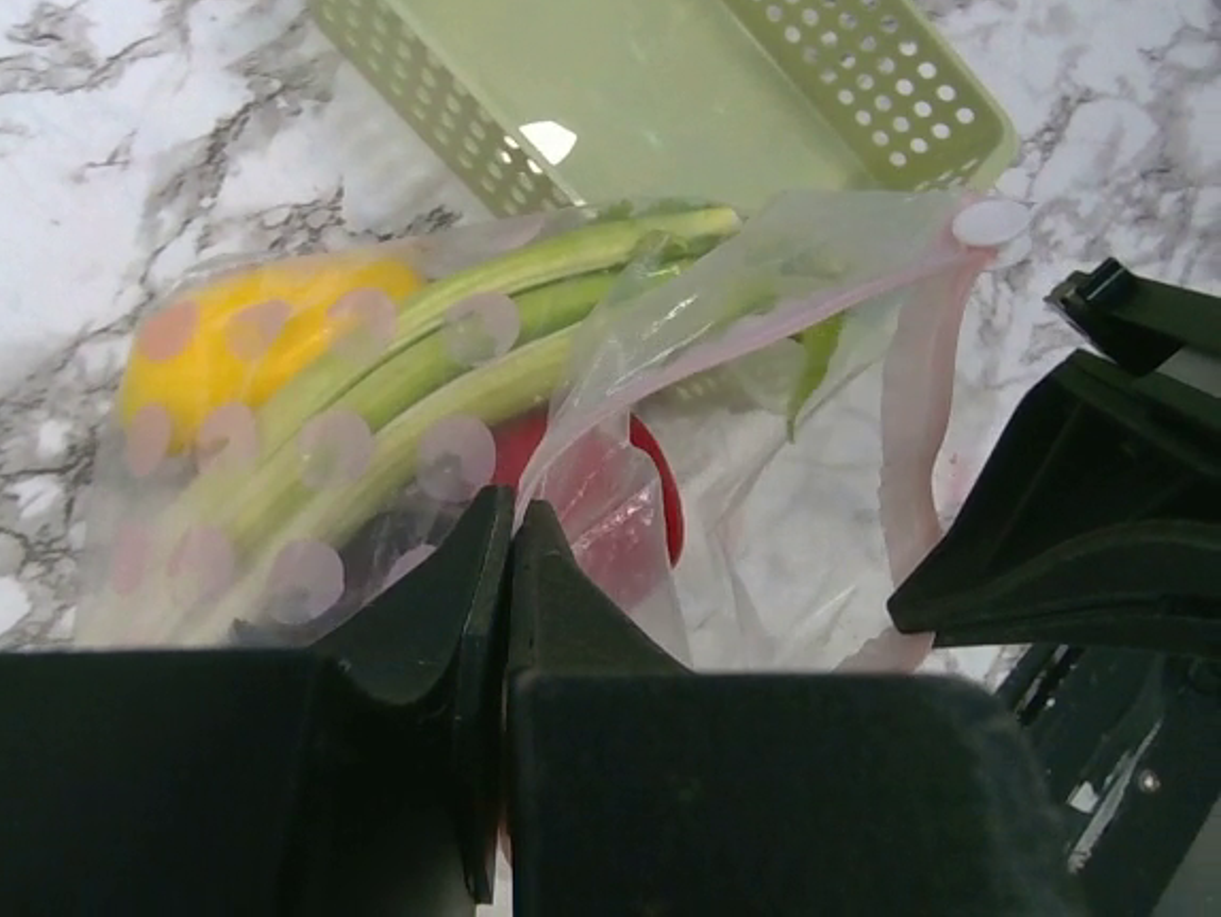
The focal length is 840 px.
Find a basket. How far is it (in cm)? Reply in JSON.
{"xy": [586, 49], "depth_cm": 43.2}
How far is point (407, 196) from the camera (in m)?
0.395
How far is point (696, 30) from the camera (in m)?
0.454
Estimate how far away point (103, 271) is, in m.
0.352
